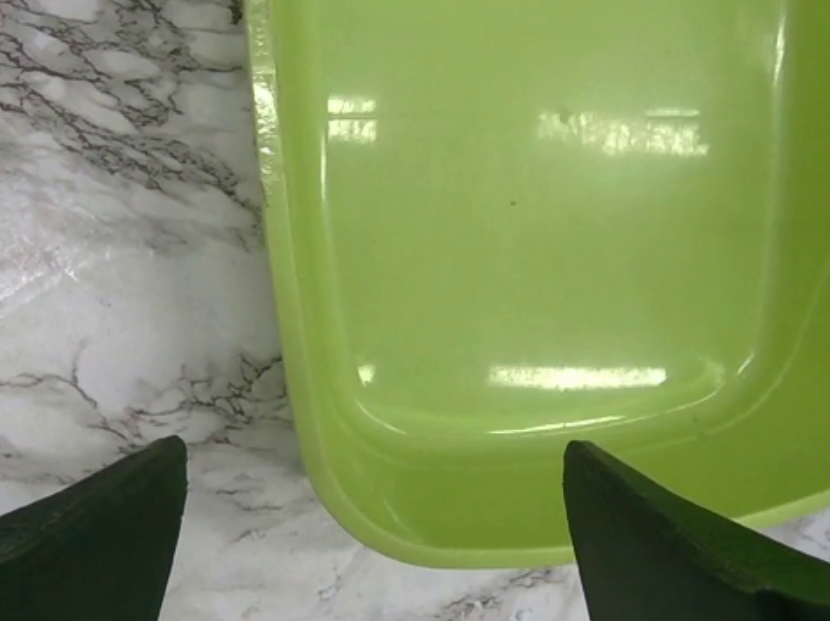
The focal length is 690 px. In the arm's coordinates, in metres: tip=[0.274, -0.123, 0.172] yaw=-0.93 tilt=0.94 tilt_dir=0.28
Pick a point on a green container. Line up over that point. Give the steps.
Green container: at (579, 176)
Going straight down, the gripper lands at: (225, 407)
Error right in the image ≈ 0.156 m
Error up in the image ≈ 0.106 m
Image right, in the arm's axes = (cos(yaw), sin(yaw)) = (cos(-0.93), sin(-0.93)) = (0.598, -0.802)
Image up, in the arm's axes = (-sin(yaw), cos(yaw)) = (0.802, 0.598)
Move = error right × image right + error up × image up = 0.156 × (0.598, -0.802) + 0.106 × (0.802, 0.598) = (0.178, -0.062) m
Target = tip + move = (0.274, -0.123) + (0.178, -0.062) = (0.452, -0.185) m
Length of the move = √(0.178² + (-0.062)²) = 0.188 m
Lined up before moving (within 0.02 m)? 0.188 ≥ 0.02, so no
